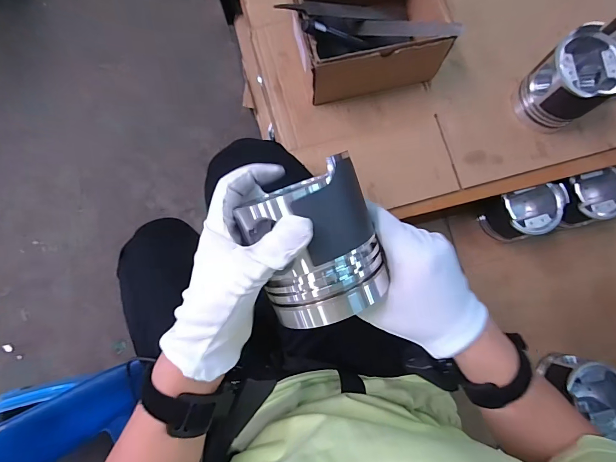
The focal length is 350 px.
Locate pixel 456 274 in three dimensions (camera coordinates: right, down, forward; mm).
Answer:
(120, 35, 271)

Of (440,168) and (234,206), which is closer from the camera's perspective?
(234,206)

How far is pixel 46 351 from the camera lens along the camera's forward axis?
0.777 m

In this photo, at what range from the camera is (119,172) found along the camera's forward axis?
33.98 inches

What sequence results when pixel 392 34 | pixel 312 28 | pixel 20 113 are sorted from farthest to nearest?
pixel 20 113 > pixel 392 34 > pixel 312 28

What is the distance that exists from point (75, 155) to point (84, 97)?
14.9 centimetres

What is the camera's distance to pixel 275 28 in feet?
1.835

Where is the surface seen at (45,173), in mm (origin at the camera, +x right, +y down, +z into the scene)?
(-634, -139, 877)

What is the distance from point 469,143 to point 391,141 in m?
0.117

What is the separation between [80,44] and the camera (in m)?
0.924

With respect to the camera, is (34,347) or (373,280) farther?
(34,347)

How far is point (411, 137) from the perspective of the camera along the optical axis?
1.711 feet

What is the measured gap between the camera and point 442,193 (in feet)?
1.676

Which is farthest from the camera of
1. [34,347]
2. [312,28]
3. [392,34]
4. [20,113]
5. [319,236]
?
[20,113]

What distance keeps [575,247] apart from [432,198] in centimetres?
33.0

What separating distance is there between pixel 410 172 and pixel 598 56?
0.285 meters

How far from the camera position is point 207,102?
0.885 metres

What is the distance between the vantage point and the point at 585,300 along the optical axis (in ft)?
2.024

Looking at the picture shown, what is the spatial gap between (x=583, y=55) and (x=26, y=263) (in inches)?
44.74

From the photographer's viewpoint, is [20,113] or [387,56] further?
[20,113]

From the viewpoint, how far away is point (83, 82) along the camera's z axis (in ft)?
2.978

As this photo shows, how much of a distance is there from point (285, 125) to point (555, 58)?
0.369 meters

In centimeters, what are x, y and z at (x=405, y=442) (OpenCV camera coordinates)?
(7.1, 15.4, 24.4)
